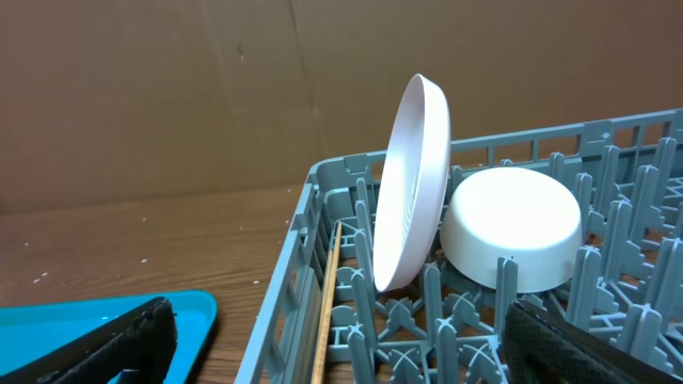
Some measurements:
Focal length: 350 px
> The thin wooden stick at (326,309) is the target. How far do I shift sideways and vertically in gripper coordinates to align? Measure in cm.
Left 1.2 centimeters, down 15.3 centimeters.
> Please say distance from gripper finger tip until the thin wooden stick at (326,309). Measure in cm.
About 22.5 centimeters.
